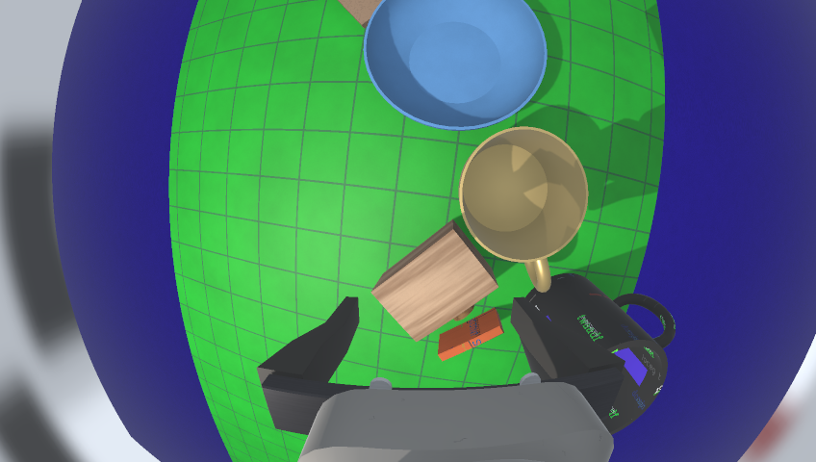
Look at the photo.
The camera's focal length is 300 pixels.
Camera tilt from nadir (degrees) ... 14
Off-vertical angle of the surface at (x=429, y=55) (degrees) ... 90
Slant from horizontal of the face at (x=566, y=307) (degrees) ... 90
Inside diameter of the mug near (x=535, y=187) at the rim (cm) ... 7.8
